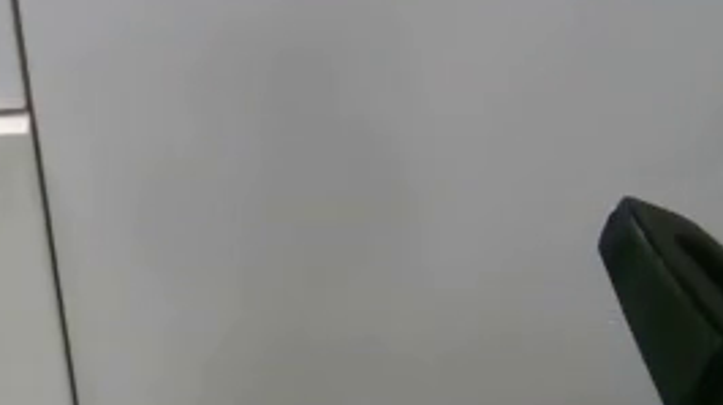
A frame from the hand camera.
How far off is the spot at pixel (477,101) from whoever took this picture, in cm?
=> 37.9cm
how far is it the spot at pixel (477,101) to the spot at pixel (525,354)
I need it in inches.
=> 6.5in
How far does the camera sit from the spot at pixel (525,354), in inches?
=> 19.0in
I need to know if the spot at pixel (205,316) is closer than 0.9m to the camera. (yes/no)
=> yes
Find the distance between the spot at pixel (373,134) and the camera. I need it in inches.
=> 14.9in
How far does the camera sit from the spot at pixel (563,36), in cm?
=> 37.0cm
